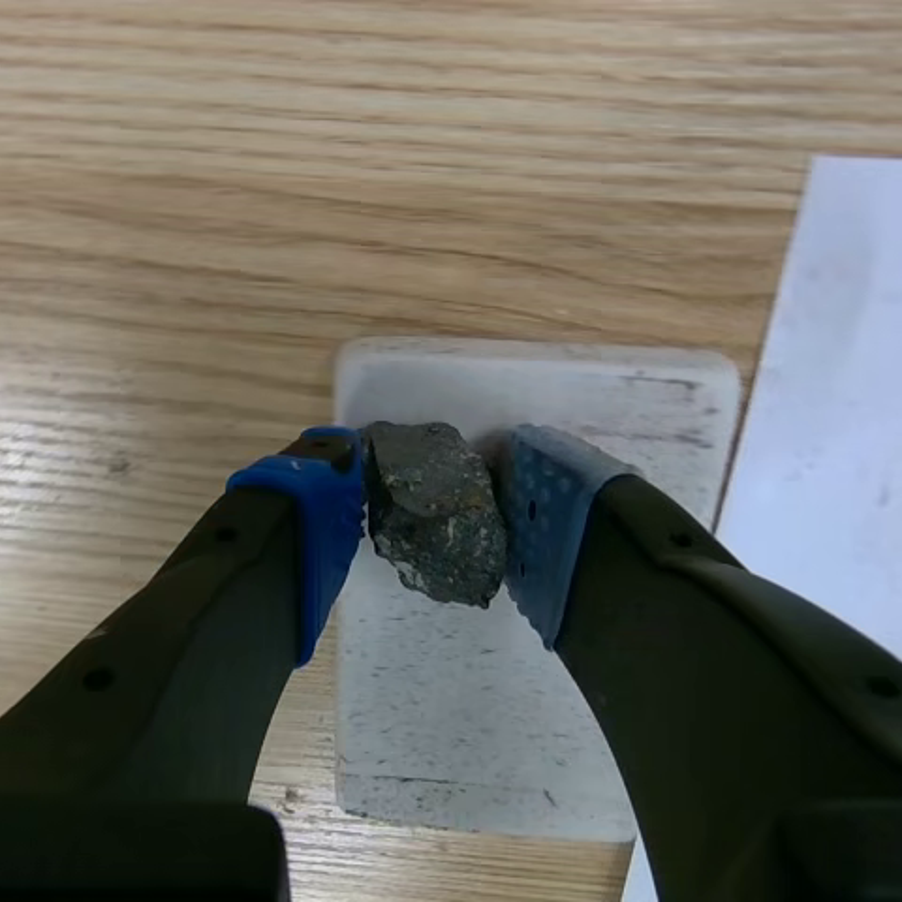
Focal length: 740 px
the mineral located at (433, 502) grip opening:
2.2 cm
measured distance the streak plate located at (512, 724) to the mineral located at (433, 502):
4.8 cm
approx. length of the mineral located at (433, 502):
3.1 cm
